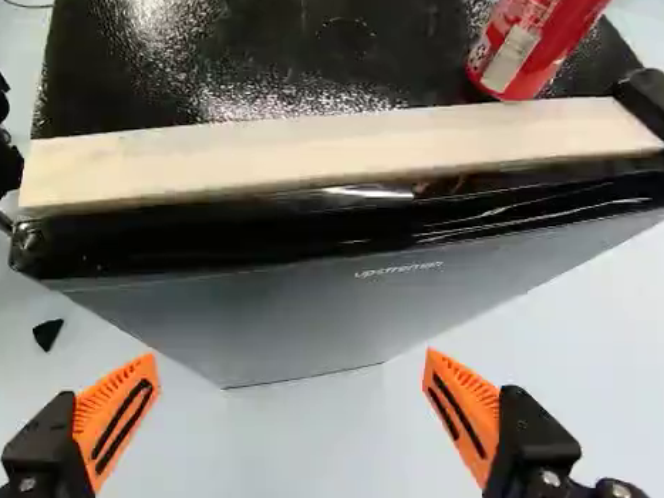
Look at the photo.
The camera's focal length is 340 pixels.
Need to know how long the pale strip is before moving on.
Roughly 41.4 centimeters at its longest.
What's the z-distance of the pale strip from the camera?
20.6 centimeters or so.
